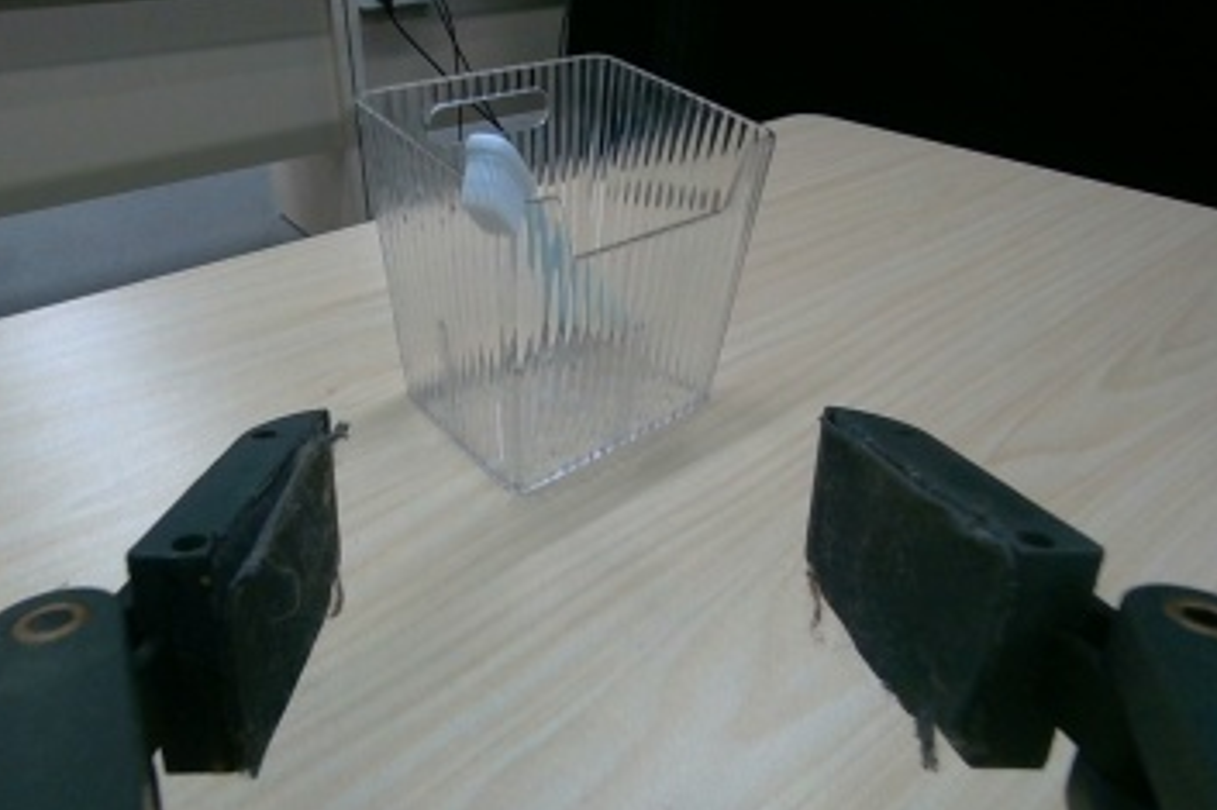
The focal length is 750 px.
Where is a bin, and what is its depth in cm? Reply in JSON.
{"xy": [570, 263], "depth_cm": 21.1}
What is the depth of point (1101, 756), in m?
0.061
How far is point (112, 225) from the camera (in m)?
2.074
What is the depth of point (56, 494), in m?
0.255
